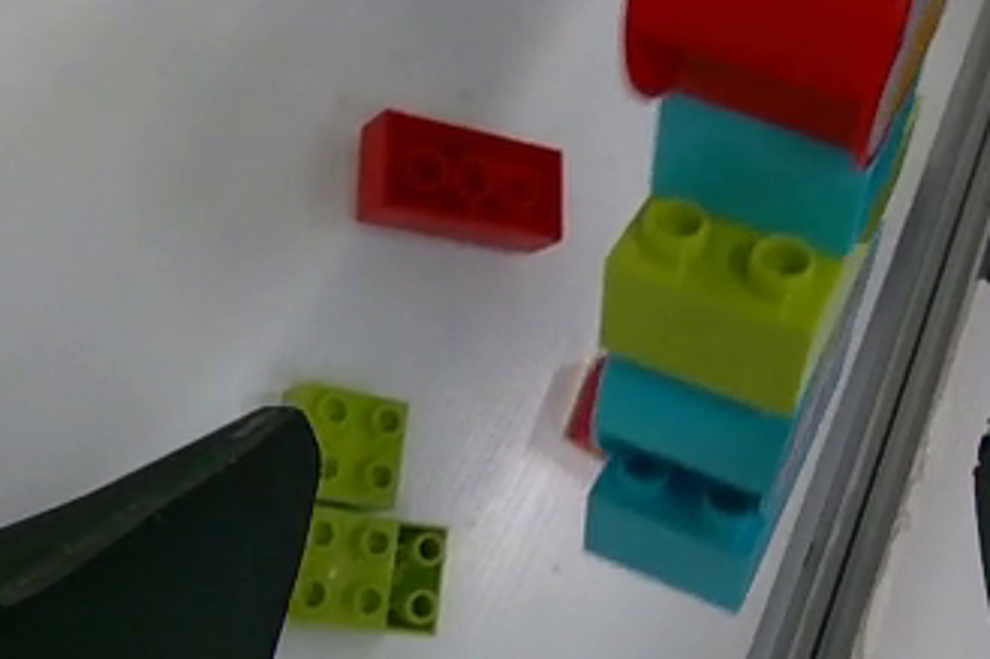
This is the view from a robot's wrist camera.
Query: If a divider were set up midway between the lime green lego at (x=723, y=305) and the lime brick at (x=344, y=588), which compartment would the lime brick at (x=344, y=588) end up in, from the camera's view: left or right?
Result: left
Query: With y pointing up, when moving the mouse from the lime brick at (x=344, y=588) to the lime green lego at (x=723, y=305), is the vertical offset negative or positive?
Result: positive
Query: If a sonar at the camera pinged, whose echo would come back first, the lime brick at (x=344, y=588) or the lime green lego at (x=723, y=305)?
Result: the lime green lego
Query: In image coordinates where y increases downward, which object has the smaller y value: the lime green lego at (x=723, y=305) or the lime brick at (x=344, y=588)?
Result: the lime green lego
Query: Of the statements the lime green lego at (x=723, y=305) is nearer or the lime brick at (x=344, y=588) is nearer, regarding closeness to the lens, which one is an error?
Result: the lime brick is nearer
